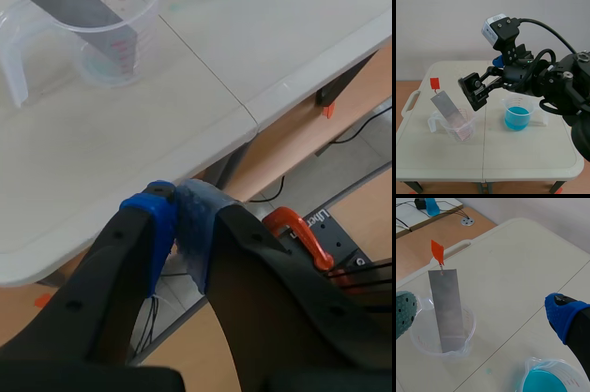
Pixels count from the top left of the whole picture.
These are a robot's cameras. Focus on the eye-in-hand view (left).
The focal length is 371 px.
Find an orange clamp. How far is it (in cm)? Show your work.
Position in the image: (299, 234)
Edge pixels: (273, 211), (331, 269)
Span in pixels = sqrt((331 - 273)**2 + (269 - 211)**2) = 82 px
True span ~ 10.6 cm
Distance = focal length * true span / span in pixels = 371 * 10.6 / 82 = 48.0 cm
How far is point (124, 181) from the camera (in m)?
0.305
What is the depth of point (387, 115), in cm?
145.4
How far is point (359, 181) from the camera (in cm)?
53.2
